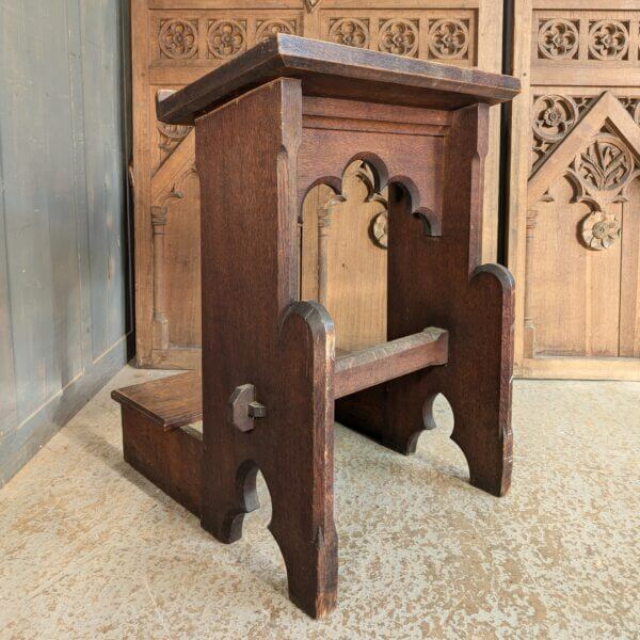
Which one is farther, camera-wise: the trefoil arch cutout located at 374,189 or the wooden plank located at 339,79?
Answer: trefoil arch cutout
Does the gap between the lens and the wooden peg joint located at 245,408 exceed 0.65 m? (Y/N)
Answer: Y.
The surface at 498,444 and the surface at 264,444: which one is nearer to the camera?
Answer: surface at 264,444
How far is it from the trefoil arch cutout located at 374,189 over to the wooden plank located at 339,79, in metres? Number only.
Answer: 0.28
How far does the surface at 267,176 lie from the point of view of this shot, in metres? Number only.
Answer: 1.48
